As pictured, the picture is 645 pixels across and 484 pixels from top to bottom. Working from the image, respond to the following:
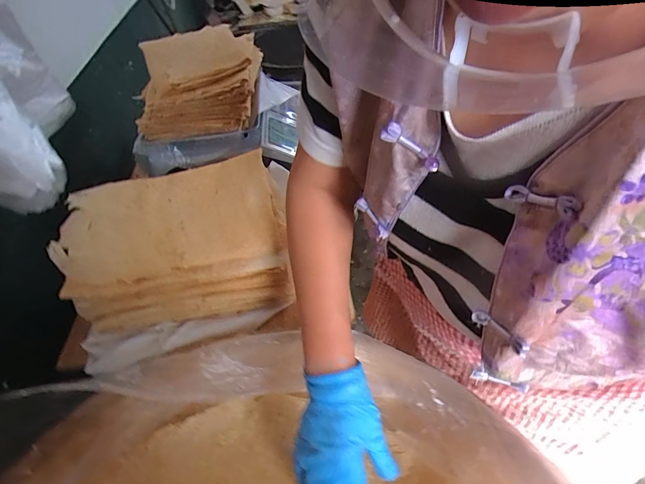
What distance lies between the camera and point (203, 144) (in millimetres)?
691

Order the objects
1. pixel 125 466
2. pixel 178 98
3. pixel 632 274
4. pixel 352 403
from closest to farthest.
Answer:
1. pixel 632 274
2. pixel 352 403
3. pixel 125 466
4. pixel 178 98

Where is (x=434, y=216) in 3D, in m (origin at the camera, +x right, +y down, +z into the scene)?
(0.084, -0.020, 0.273)

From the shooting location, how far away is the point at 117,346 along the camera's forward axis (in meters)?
0.525

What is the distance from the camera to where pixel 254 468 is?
45.0 cm

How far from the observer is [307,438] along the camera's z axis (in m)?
0.362

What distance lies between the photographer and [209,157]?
69.1cm

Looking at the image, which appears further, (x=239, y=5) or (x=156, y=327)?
(x=239, y=5)

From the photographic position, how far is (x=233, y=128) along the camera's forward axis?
0.686 m

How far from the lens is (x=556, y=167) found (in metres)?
0.187

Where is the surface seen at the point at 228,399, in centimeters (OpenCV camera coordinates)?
(-12.4, 20.8, 47.9)

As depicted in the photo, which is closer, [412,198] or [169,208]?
[412,198]

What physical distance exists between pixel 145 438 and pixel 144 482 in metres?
0.049

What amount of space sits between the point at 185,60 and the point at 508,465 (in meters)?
0.826

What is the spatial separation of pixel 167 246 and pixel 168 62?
1.363 feet

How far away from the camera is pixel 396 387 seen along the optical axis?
0.449 meters

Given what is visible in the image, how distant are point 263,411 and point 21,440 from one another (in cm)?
27.8

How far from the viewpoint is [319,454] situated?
348mm

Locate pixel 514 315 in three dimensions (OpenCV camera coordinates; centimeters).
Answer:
(11.8, 4.5, 22.3)

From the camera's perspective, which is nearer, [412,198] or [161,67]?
[412,198]

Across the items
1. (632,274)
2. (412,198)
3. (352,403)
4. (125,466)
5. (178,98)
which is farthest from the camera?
(178,98)

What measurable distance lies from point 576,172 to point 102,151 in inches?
36.79

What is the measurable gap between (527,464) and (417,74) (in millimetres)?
394
